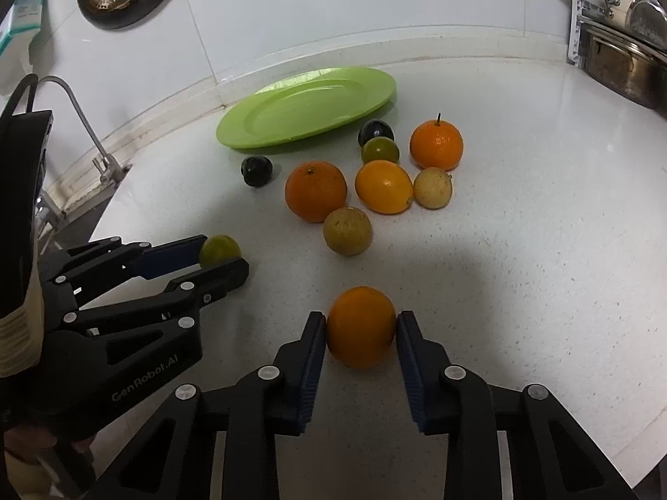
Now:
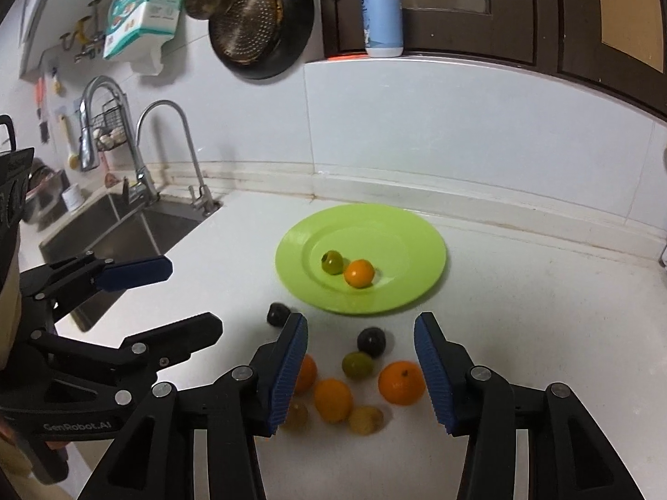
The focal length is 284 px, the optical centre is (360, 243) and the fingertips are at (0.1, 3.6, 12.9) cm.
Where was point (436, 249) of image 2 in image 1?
[383, 78]
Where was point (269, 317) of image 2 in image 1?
[246, 176]
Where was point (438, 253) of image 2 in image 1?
[386, 80]
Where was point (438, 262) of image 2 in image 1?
[388, 85]
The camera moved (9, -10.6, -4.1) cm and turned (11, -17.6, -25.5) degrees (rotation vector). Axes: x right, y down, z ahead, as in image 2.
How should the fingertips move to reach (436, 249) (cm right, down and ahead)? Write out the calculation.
Same point in image 1: (383, 78)
Lens distortion: too large to triangulate
Depth ~ 34.6 cm
Right of the camera ~ 9.5 cm
Down from the camera ~ 0.8 cm
From the fingertips = (right, down, depth) - fingertips = (9.5, 0.8, 34.6) - (0.1, 3.6, 12.9) = (9.4, -2.8, 21.7) cm
Between the fingers? no
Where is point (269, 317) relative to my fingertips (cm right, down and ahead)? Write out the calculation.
Same point in image 1: (246, 176)
Lens distortion: too large to triangulate
Depth ~ 27.1 cm
Right of the camera ~ -9.3 cm
Down from the camera ~ 7.6 cm
From the fingertips = (right, down, depth) - fingertips = (-9.3, 7.6, 27.1) - (0.1, 3.6, 12.9) = (-9.4, 4.0, 14.2) cm
Between the fingers? no
